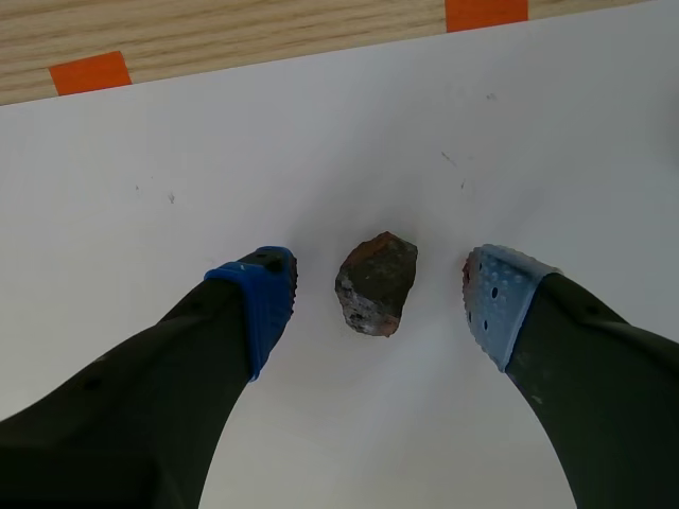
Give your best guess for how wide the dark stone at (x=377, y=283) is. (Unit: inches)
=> 0.7 in.
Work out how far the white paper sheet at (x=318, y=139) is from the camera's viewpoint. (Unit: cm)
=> 11.1 cm.
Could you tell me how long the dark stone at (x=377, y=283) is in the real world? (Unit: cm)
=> 2.8 cm.
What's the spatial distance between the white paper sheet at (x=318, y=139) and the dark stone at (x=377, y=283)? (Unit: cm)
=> 4.1 cm.
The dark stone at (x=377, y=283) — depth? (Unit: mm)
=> 106 mm.
